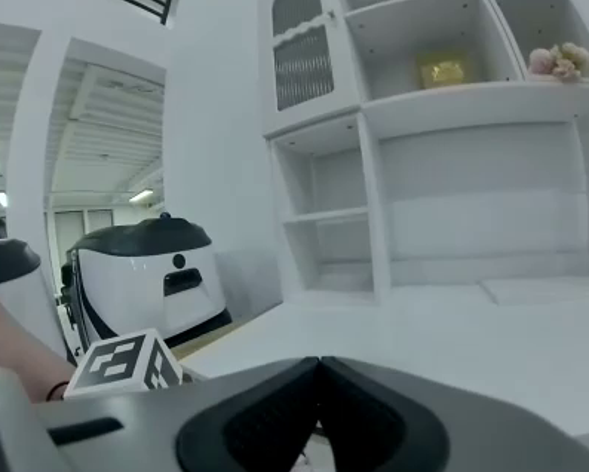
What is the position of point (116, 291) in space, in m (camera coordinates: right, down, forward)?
(-0.572, 0.167, 0.612)

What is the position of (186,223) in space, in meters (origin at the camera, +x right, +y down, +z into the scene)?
(-0.425, -0.052, 0.847)

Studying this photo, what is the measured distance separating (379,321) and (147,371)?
44.3 centimetres

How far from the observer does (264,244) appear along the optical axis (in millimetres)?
1006

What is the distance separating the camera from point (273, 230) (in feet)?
3.196

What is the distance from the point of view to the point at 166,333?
2.225ft

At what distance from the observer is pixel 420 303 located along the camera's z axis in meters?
0.502

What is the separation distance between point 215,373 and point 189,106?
1505mm

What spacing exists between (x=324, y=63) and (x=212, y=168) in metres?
0.819

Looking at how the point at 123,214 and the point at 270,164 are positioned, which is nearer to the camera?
the point at 270,164

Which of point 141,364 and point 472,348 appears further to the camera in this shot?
point 472,348

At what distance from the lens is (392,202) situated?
2.284 ft

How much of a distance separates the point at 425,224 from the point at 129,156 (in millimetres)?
4108

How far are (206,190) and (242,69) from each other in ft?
2.178

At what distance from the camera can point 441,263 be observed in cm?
61.5

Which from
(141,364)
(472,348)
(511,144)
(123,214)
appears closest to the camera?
(141,364)

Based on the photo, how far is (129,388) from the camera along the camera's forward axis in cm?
10.1

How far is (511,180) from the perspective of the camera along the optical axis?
0.493 metres

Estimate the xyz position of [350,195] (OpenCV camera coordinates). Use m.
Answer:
(0.196, -0.145, 0.765)

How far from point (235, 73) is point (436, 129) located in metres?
1.016

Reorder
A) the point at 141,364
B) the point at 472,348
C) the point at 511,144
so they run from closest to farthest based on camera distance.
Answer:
the point at 141,364 → the point at 472,348 → the point at 511,144

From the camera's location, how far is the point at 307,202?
0.791 meters

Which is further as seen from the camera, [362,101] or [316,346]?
[362,101]
